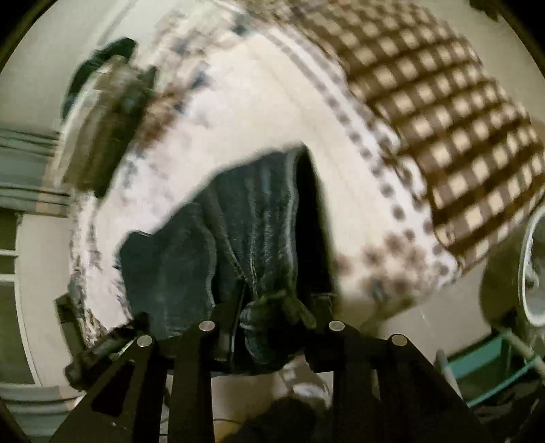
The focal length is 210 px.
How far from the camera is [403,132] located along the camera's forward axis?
16.4 centimetres

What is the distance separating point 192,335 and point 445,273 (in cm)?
21.4

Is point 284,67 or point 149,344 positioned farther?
point 284,67

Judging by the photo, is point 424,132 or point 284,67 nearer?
point 424,132

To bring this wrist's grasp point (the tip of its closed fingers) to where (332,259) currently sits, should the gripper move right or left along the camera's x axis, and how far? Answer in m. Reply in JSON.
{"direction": "right", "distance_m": 0.060}

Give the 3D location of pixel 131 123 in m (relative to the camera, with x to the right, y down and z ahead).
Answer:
(-0.339, -0.266, 0.386)

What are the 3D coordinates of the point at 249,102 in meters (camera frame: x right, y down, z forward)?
(-0.027, -0.165, 0.233)

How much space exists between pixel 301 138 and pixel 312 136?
0.01 meters

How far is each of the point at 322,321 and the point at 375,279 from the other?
124 mm

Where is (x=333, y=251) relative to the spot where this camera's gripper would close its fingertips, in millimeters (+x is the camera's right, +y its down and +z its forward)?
(61, -16, 69)

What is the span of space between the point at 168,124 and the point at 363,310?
407 millimetres

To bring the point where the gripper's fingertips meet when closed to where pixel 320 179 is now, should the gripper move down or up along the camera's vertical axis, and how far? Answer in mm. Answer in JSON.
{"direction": "up", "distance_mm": 89}

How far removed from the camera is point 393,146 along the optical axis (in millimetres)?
170

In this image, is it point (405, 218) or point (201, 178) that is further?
point (201, 178)

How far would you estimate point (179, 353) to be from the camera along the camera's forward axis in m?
0.06

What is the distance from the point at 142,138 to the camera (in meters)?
0.37

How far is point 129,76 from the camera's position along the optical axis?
1.040ft

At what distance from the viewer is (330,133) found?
0.20m

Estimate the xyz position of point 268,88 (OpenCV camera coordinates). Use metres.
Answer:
(-0.002, -0.179, 0.221)

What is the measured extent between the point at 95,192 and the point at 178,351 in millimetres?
675

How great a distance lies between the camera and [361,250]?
0.19 meters

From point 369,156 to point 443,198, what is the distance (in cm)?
8.6

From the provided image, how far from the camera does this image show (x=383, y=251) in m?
0.18

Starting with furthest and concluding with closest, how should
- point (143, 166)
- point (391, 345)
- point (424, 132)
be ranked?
1. point (143, 166)
2. point (424, 132)
3. point (391, 345)

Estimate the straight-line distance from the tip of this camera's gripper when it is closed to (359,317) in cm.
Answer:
11.8

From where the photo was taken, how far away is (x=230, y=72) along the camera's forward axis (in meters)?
0.25

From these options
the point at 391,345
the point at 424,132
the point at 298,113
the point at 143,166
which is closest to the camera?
the point at 391,345
